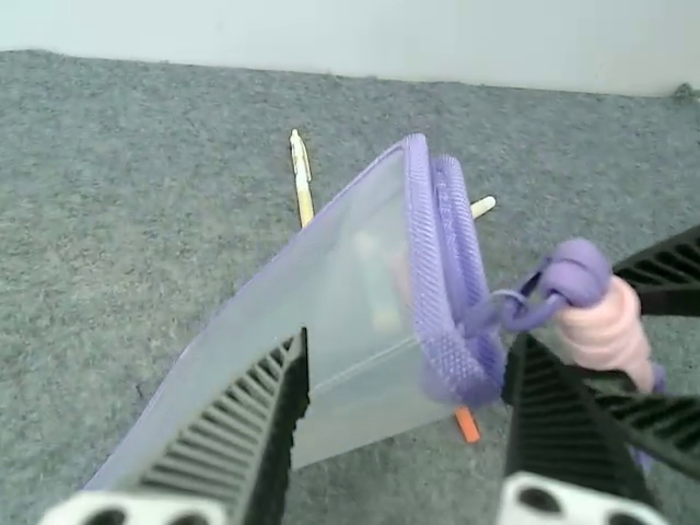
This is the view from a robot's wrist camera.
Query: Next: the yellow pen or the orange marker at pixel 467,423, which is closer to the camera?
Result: the orange marker
